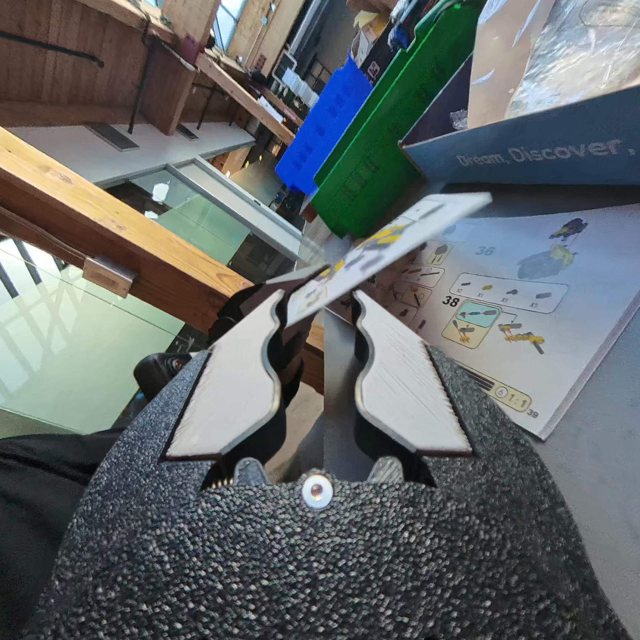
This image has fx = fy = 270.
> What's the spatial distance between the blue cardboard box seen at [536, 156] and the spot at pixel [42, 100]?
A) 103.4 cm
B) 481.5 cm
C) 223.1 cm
B)
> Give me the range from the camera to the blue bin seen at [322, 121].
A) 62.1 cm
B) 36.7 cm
A)
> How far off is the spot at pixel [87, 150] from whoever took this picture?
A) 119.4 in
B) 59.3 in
A)
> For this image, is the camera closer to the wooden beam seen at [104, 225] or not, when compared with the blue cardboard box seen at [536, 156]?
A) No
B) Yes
A)
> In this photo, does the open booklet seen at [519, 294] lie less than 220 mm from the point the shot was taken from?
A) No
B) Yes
B)
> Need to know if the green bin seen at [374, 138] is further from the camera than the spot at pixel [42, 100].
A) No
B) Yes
A)
